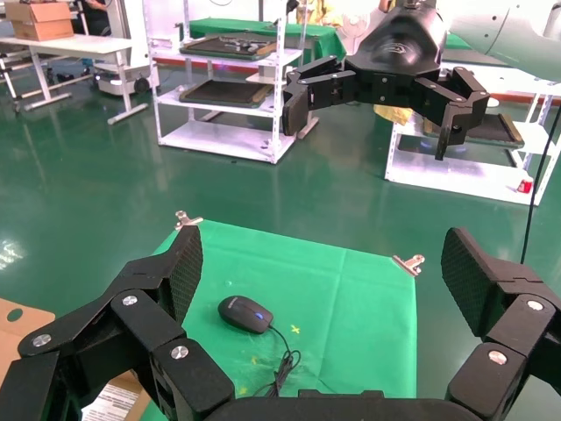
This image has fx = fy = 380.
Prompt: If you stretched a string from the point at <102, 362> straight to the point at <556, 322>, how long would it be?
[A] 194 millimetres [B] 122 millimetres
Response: [B]

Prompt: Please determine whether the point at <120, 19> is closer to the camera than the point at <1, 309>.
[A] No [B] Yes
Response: [A]

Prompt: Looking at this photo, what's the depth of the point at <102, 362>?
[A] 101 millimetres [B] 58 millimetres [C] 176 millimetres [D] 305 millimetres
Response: [A]

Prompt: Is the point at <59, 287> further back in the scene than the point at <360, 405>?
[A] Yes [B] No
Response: [A]

